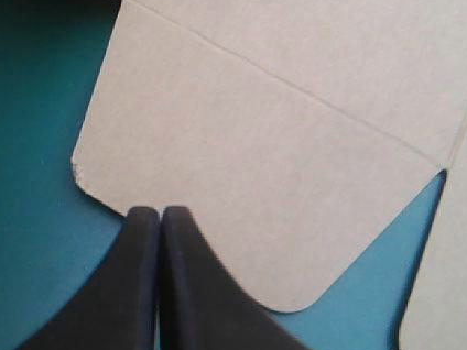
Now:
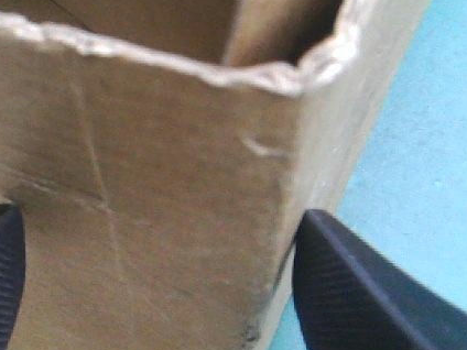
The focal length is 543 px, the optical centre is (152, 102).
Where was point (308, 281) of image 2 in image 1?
on the gripper
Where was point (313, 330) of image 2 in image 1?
on the gripper
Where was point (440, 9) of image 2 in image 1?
out of view
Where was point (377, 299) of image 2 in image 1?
on the gripper
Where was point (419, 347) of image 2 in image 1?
on the gripper
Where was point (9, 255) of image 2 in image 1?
on the gripper
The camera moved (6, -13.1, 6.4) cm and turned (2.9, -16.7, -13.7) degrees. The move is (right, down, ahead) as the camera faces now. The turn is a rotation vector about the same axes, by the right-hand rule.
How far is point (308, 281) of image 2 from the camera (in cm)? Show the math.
Match in image 1: it moves with the camera, so can't triangulate
Depth by eye ≈ 11.0 cm
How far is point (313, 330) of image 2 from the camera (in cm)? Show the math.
Match in image 1: it moves with the camera, so can't triangulate
Depth by eye ≈ 10.8 cm
